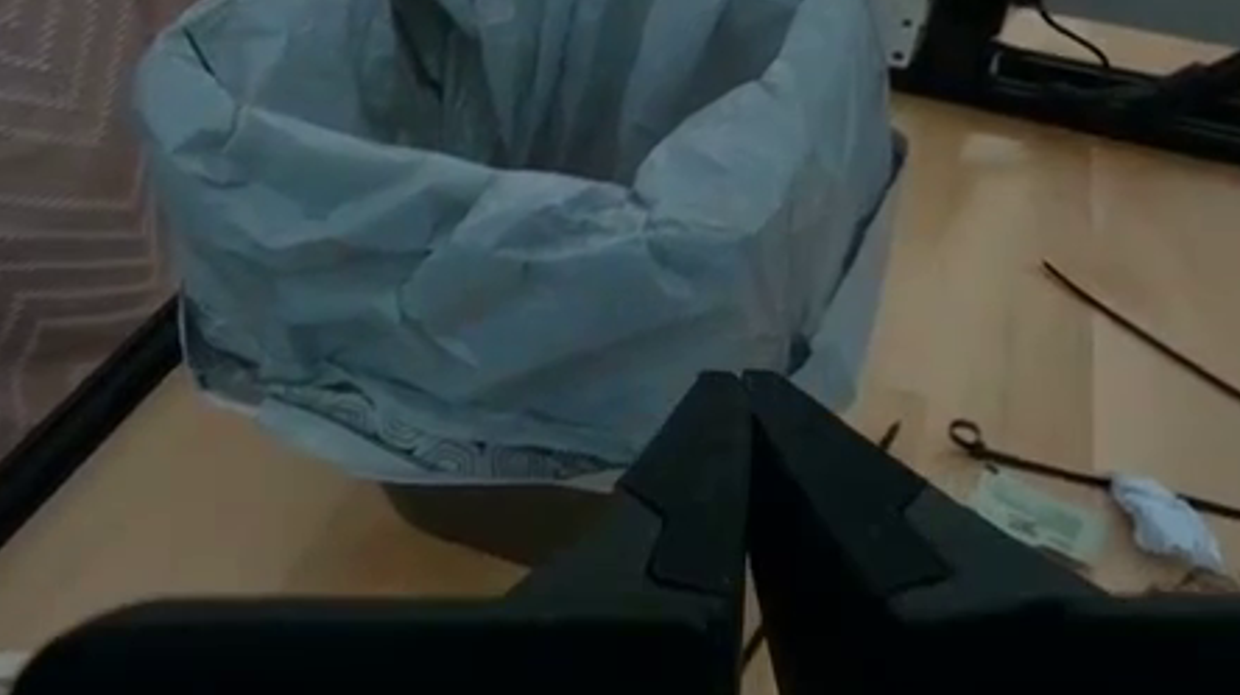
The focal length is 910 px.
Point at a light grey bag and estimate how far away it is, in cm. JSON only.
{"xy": [512, 188], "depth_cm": 21.7}
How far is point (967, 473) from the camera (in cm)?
45.4
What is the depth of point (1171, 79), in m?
0.667
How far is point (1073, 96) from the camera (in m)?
0.678
